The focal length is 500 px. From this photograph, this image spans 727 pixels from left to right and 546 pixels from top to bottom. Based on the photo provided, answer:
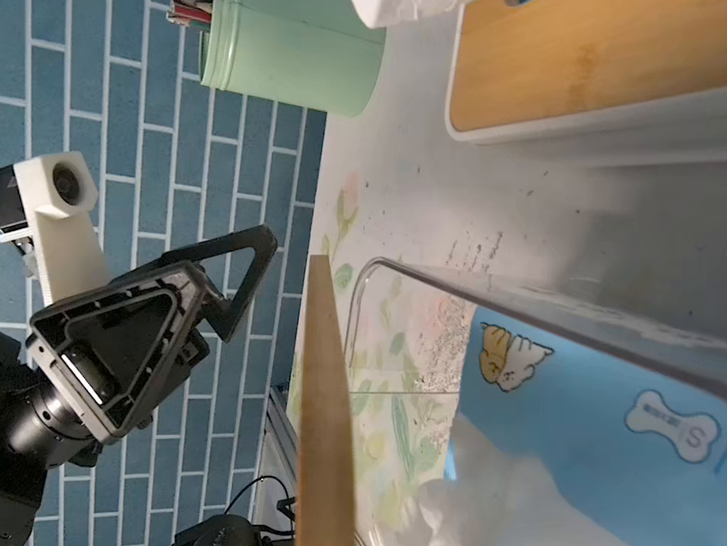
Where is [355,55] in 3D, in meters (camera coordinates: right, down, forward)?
(-0.010, -0.181, 0.473)

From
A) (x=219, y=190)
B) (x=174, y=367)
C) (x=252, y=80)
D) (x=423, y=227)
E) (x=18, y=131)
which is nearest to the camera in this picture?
(x=174, y=367)

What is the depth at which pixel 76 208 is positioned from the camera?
0.790ft

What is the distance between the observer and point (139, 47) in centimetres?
58.1

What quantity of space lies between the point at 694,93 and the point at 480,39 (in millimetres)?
104

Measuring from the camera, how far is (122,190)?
606 millimetres

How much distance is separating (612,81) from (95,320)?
0.219 m

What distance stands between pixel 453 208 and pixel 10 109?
0.509 m

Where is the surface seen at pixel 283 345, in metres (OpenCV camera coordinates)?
(-0.121, 0.104, 0.737)

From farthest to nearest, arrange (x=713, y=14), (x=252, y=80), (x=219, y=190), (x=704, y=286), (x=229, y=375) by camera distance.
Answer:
(x=229, y=375) > (x=219, y=190) > (x=252, y=80) > (x=704, y=286) > (x=713, y=14)

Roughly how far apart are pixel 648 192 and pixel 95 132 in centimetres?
57.4

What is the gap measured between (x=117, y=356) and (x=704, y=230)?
9.85 inches

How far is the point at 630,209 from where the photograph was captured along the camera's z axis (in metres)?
0.241

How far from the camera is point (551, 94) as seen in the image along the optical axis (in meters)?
0.189

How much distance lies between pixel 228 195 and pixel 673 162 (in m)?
0.538

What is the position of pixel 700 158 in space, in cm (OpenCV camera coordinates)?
(12.9, -4.0, 21.5)

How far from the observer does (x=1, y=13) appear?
0.516 meters

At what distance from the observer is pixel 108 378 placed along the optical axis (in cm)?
22.3

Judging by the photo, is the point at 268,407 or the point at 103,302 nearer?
the point at 103,302

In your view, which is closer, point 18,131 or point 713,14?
point 713,14

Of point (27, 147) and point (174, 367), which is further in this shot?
point (27, 147)

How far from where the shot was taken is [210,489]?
0.748 meters

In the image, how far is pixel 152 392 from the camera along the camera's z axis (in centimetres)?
22.4
